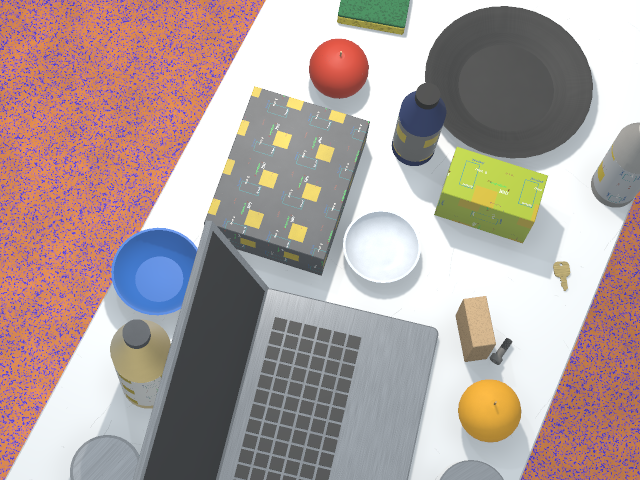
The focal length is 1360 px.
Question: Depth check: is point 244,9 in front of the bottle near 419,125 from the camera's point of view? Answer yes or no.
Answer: No.

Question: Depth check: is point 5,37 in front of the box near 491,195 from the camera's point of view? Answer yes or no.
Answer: No.

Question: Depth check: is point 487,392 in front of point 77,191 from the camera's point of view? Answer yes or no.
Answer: Yes.

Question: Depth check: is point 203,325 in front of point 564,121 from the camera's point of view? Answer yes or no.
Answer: Yes.

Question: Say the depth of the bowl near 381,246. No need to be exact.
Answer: Around 1.8 meters.

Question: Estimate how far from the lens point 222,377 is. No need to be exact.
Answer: Around 1.6 meters.

